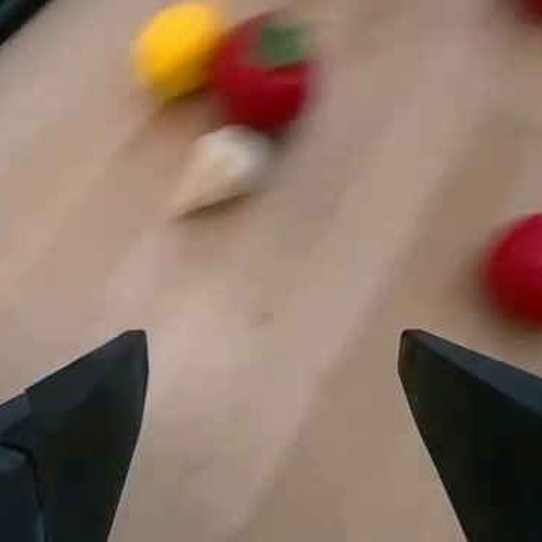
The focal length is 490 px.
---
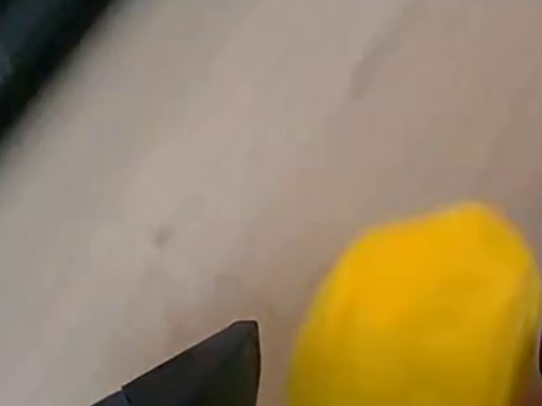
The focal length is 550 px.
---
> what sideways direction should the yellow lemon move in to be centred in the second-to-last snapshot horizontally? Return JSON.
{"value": "right"}
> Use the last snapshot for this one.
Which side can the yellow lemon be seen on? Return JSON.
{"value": "right"}
